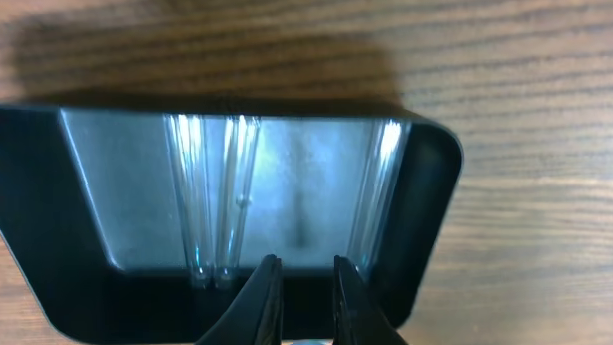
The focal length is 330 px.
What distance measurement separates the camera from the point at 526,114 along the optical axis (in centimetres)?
17.0

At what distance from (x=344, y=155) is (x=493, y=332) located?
211 millimetres

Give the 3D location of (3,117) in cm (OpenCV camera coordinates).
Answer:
(-11.3, -2.1, 12.2)

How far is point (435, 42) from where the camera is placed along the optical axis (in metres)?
0.149

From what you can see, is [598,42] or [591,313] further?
[591,313]

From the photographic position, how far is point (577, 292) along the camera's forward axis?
0.798 feet

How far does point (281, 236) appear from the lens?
19.1cm

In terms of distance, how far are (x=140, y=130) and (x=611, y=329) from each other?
384 mm

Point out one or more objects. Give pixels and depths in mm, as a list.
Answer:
- black tray (108,192): 169 mm

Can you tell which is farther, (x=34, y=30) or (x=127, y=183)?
(x=127, y=183)

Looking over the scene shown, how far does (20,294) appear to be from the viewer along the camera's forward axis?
206 mm

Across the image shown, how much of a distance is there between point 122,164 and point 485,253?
22.7 cm

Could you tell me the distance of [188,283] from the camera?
198 mm

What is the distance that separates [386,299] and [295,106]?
0.123m

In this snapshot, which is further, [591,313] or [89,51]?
[591,313]

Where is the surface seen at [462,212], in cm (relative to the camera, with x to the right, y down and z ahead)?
(9.6, 2.5, 19.9)

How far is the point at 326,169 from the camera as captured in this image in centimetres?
17.1

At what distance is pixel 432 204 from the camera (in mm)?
146
